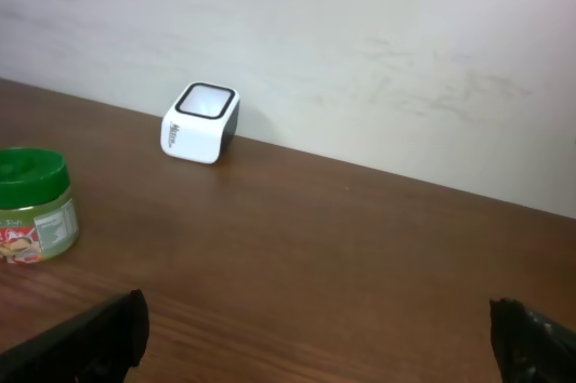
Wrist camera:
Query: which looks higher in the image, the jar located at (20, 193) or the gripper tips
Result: The jar located at (20, 193).
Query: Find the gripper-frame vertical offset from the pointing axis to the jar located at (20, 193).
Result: Down: 4.7 cm.
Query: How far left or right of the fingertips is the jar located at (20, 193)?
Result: Left: 23.1 cm.
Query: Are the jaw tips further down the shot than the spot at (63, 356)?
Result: No.
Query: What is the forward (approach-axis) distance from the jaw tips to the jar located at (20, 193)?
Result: 17.3 cm.
